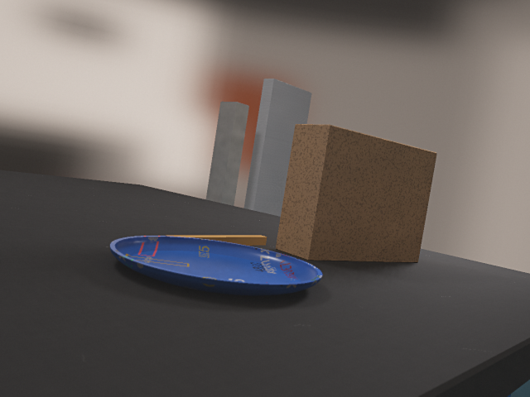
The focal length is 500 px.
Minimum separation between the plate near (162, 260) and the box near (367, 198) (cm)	6.7 centimeters
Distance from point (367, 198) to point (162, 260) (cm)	23.8 centimeters
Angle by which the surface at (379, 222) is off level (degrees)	90°
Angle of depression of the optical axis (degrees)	3°
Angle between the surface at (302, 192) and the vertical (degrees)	0°
